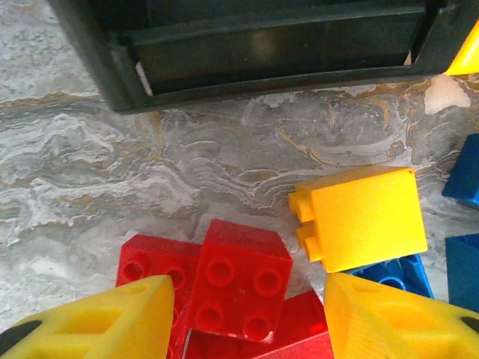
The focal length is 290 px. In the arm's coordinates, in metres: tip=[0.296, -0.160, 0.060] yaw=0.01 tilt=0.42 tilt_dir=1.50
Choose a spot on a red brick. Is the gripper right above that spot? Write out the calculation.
Red brick: at (239, 280)
Where the gripper would land: (246, 284)
Offset right in the image: about -0.002 m
Offset up in the image: about 0.001 m
Image right, in the arm's axes = (cos(yaw), sin(yaw)) = (cos(0.01), sin(0.01)) = (1.000, 0.010)
Image up, in the arm's axes = (-sin(yaw), cos(yaw)) = (-0.010, 1.000)
Move = offset right * image right + offset up * image up = -0.002 * (1.000, 0.010) + 0.001 * (-0.010, 1.000) = (-0.002, 0.001) m
Goal = tip + move = (0.296, -0.160) + (-0.002, 0.001) = (0.294, -0.159) m
Distance to move = sqrt((-0.002)^2 + 0.001^2) = 0.002 m
Lined up (within 0.02 m)? 0.002 < 0.02, so yes
